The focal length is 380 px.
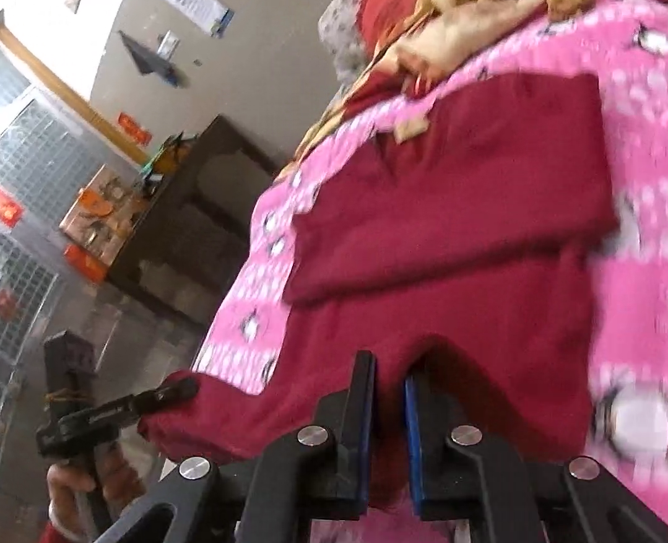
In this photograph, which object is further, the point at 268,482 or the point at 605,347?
the point at 605,347

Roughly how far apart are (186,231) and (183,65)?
3.965 feet

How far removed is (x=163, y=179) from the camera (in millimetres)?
1755

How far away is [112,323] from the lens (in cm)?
221.5

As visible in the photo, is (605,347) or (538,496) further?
(605,347)

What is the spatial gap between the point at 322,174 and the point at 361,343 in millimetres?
316

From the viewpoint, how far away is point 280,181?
769 mm

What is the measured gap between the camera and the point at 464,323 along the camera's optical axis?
10.45 inches

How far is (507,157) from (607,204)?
0.108 meters

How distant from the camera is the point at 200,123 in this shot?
2.036 m

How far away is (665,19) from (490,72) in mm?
212

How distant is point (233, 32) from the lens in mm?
1463

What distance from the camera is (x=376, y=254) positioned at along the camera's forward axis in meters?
0.376

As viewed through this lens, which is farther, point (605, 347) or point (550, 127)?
point (550, 127)

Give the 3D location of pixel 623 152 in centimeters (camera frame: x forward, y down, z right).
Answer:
(21.2, -9.0, 21.1)

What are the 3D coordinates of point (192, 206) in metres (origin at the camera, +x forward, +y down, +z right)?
(2.634, -0.463, -1.048)

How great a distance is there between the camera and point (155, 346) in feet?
7.787

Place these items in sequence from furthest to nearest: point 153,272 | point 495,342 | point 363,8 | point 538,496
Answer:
1. point 153,272
2. point 363,8
3. point 495,342
4. point 538,496

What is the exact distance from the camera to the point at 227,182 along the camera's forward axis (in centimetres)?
233.0

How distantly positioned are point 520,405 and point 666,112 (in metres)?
0.270

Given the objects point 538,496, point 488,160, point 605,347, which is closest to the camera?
point 538,496

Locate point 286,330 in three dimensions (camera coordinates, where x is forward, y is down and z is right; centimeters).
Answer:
(45.2, 7.1, -5.7)

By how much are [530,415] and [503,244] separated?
0.403 feet
